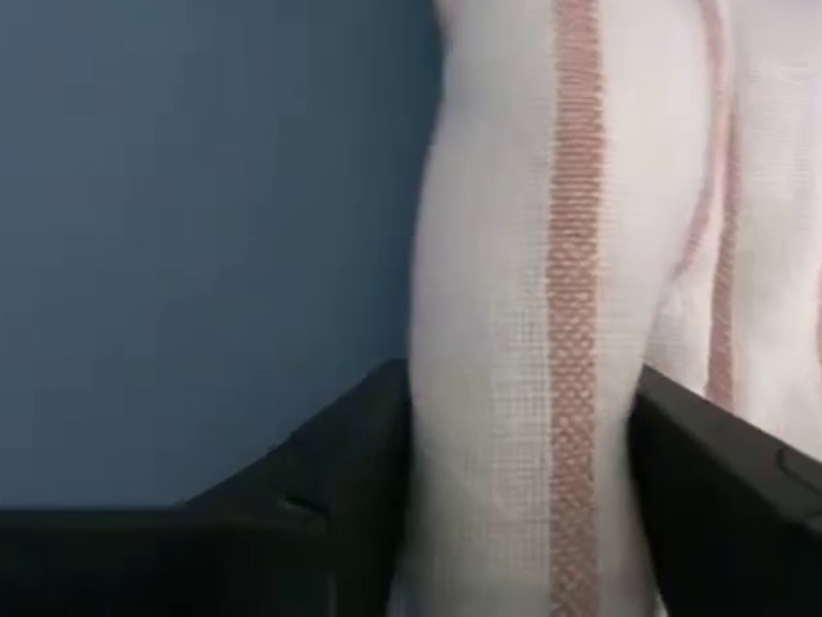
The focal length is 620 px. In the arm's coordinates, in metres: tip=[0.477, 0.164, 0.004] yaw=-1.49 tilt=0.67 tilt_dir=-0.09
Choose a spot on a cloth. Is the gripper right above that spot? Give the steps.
Cloth: at (744, 204)
Going straight down, the gripper lands at: (521, 381)
Error right in the picture ≈ 0.052 m
Error up in the picture ≈ 0.040 m
Picture right, in the arm's axes = (cos(yaw), sin(yaw)) = (cos(-1.49), sin(-1.49)) = (0.081, -0.997)
Picture up, in the arm's axes = (-sin(yaw), cos(yaw)) = (0.997, 0.081)
Move = error right × picture right + error up × picture up = 0.052 × (0.081, -0.997) + 0.040 × (0.997, 0.081) = (0.044, -0.049) m
Target = tip + move = (0.477, 0.164) + (0.044, -0.049) = (0.521, 0.115) m
Length of the move = √(0.044² + (-0.049)²) = 0.066 m
Lined up (within 0.02 m)? 0.066 ≥ 0.02, so no
